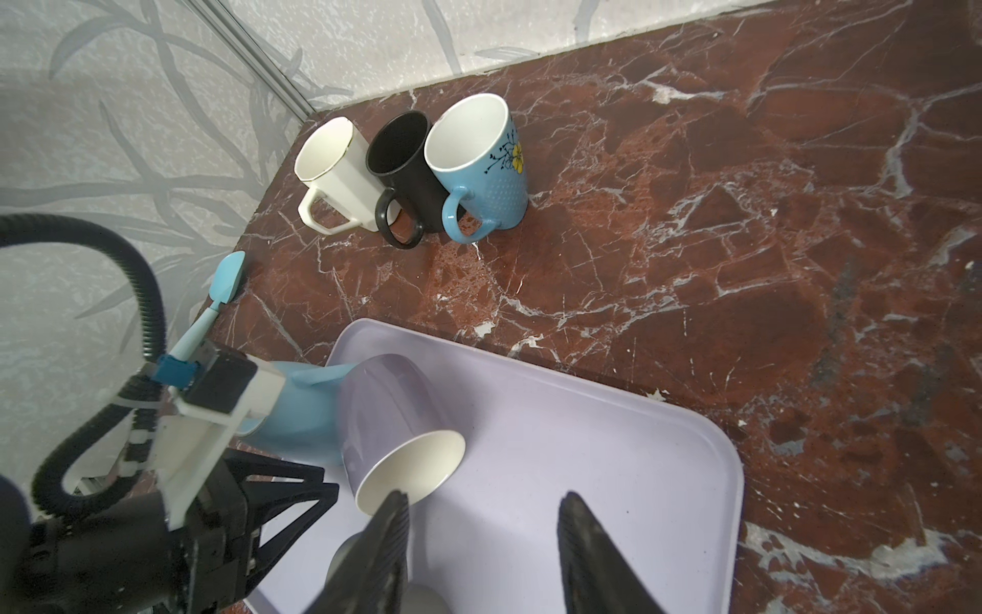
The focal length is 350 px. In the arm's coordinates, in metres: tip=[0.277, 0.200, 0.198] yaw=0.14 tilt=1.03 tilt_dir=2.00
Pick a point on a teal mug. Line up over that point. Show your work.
Teal mug: at (300, 420)
Going straight down, the gripper lands at: (590, 509)
Offset right in the picture ≈ -0.205 m
Offset up in the picture ≈ 0.059 m
Picture right, in the arm's axes = (cos(yaw), sin(yaw)) = (cos(0.14), sin(0.14)) = (0.990, 0.140)
Picture up, in the arm's axes = (-sin(yaw), cos(yaw)) = (-0.140, 0.990)
Move = offset right * picture right + offset up * picture up = -0.205 * (0.990, 0.140) + 0.059 * (-0.140, 0.990) = (-0.211, 0.030) m
New position = tip + move = (0.277, 0.200) + (-0.211, 0.030) = (0.066, 0.230) m
Distance to move = sqrt((-0.211)^2 + 0.030^2) = 0.213 m
Lined up before moving (within 0.02 m)? 0.213 >= 0.02, so no
